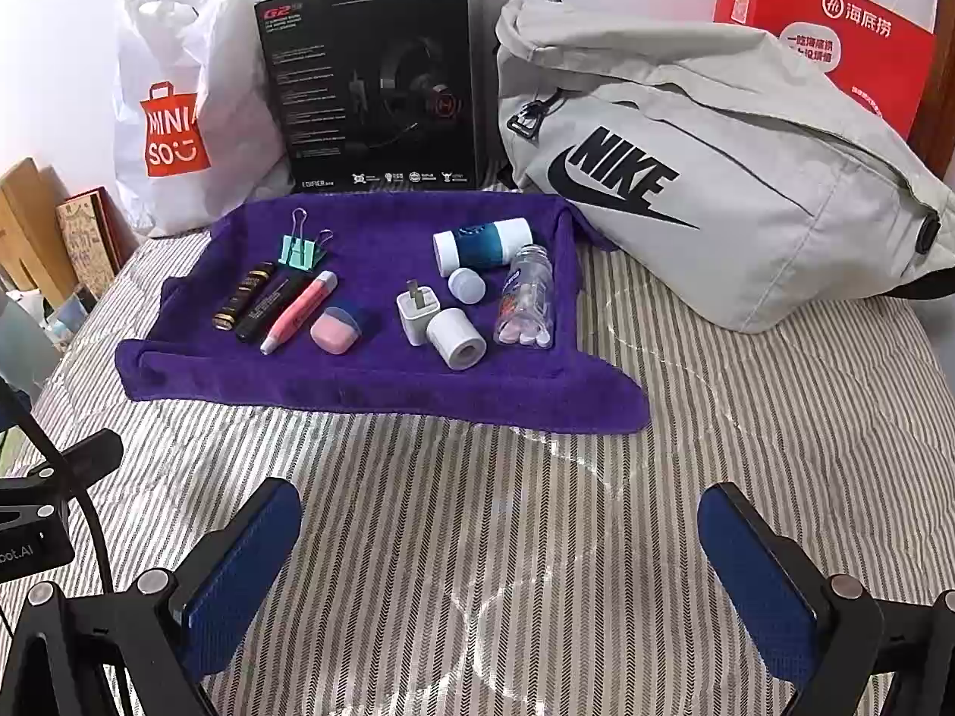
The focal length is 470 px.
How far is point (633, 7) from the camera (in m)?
0.37
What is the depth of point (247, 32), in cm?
32.4
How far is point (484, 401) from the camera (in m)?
0.27
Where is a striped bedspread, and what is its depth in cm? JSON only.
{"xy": [497, 622], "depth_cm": 21.0}
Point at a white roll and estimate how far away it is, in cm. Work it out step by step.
Location: (454, 337)
Edges: (437, 313), (474, 364)
Apparent size = sqrt((474 - 437)^2 + (364 - 313)^2) = 63 px
True size ≈ 4.2 cm
Distance from the camera = focal length * true size / apparent size = 470 * 4.2 / 63 = 31.3 cm
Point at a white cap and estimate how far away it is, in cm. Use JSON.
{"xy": [467, 287], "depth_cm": 33.7}
